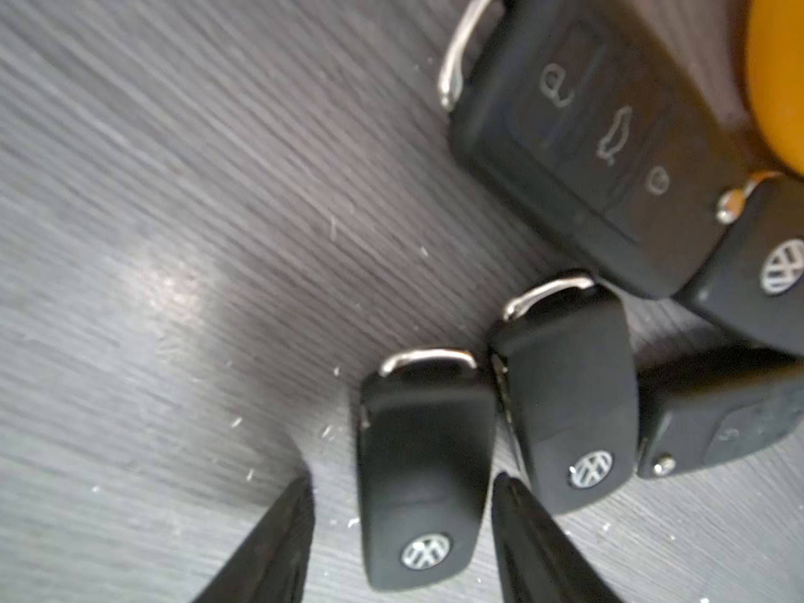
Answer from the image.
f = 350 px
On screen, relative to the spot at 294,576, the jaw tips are higher.
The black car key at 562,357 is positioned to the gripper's right.
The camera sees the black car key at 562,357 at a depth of 7.7 cm.
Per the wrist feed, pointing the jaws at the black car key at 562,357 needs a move up.
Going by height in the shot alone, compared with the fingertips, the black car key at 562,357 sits higher.
